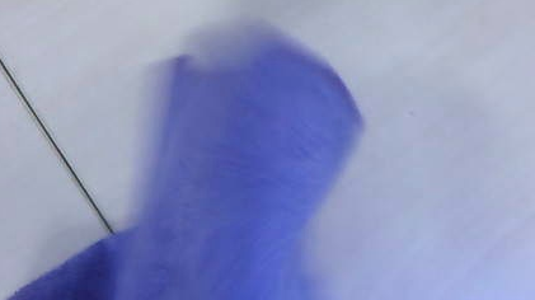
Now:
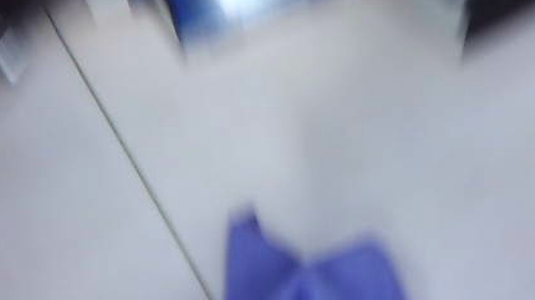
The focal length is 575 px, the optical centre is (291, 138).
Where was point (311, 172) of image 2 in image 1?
out of view
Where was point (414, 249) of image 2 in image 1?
[402, 107]
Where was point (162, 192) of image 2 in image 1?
[0, 30]
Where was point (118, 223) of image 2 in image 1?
out of view
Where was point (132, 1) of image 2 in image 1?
out of view
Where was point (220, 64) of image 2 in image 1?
out of view
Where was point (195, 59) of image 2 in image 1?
out of view
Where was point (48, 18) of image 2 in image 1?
out of view
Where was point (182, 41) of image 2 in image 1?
out of view
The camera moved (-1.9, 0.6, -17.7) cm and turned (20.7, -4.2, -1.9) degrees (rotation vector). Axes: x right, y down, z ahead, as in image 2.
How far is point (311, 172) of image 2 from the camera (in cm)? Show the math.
Match in image 1: out of view, so can't triangulate
Depth ≈ 50.8 cm
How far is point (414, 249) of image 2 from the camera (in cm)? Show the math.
Match in image 1: (402, 107)
Lens distortion: small
With the camera's turn undone = (402, 107) rotated by (-20.7, 4.2, 1.9) degrees = (451, 327)
Parallax in y = 327 - 249 = 78 px
Pixels from centre = 327 - 138 = 189 px
Depth = (focal length · move down - pixels from centre · move ahead) / parallax = (575 · 0.6 - 189 · (-17.7)) / 78 = (345 - (-3345.3)) / 78 = 3690.3 / 78 = 47.3 cm
